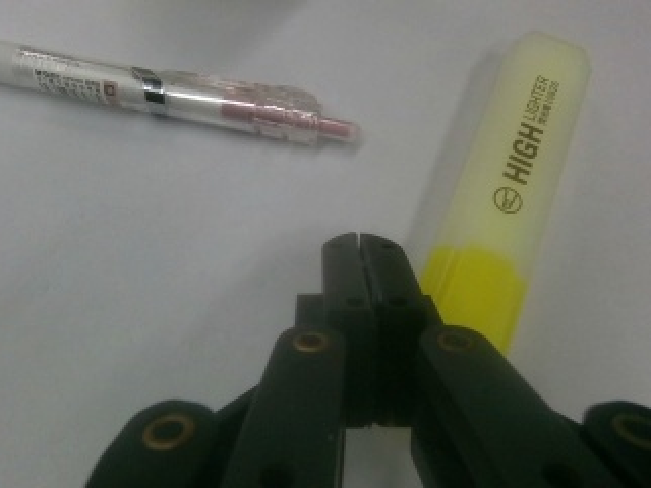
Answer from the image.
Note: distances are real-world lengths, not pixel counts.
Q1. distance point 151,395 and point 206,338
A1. 1.7 centimetres

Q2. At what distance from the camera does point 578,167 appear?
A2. 13.5 centimetres

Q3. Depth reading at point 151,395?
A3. 10.0 centimetres

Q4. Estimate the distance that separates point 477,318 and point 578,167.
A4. 6.9 centimetres

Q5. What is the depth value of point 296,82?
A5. 13.7 centimetres

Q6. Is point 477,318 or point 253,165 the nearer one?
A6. point 477,318

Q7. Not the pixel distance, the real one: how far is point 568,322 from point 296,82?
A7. 10.4 centimetres

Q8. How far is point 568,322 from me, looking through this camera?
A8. 11.6 centimetres

